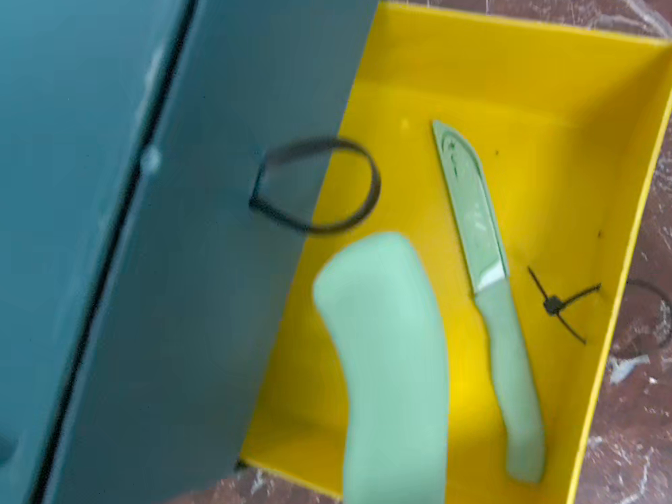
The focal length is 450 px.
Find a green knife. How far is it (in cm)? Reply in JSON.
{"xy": [464, 172], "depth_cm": 22.6}
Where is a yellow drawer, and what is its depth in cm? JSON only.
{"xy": [558, 99], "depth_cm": 20.9}
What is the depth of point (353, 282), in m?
0.07
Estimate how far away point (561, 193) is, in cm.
22.1
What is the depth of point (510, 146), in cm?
22.8
